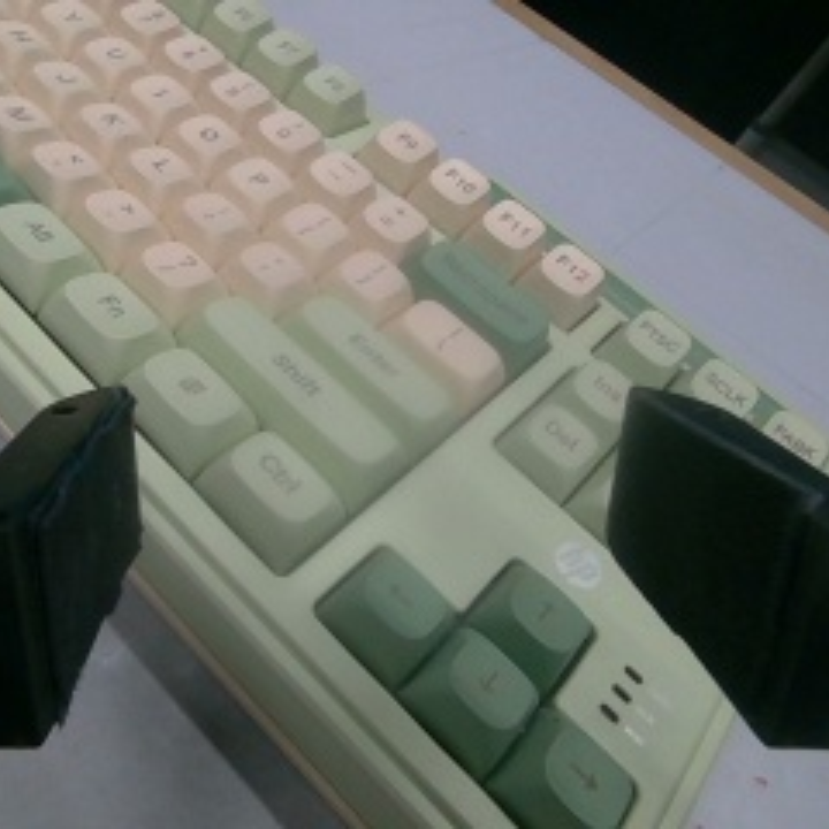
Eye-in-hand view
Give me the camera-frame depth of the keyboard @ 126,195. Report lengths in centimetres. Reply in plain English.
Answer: The estimated depth of the keyboard @ 126,195 from the camera is 16.5 centimetres.
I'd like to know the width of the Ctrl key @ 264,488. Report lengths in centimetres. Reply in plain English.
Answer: Edge to edge, the Ctrl key @ 264,488 spans 2.2 centimetres.
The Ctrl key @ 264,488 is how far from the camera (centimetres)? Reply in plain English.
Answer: The depth of the Ctrl key @ 264,488 is 12.9 centimetres.
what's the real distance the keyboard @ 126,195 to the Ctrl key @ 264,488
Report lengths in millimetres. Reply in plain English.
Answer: Going straight from the keyboard @ 126,195 to the Ctrl key @ 264,488 covers 78 millimetres.
